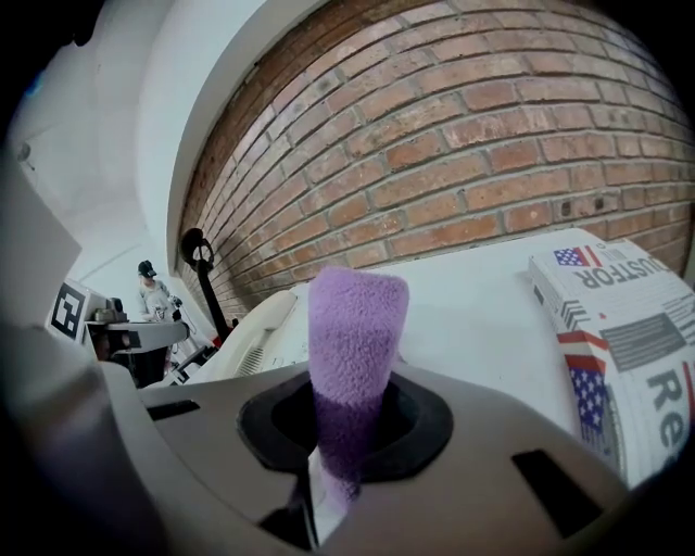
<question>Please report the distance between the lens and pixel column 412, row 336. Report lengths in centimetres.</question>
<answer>approximately 18.0 centimetres</answer>
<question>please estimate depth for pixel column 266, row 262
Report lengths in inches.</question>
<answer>approximately 23.8 inches</answer>
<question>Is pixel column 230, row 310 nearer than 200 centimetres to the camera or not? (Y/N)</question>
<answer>Y</answer>
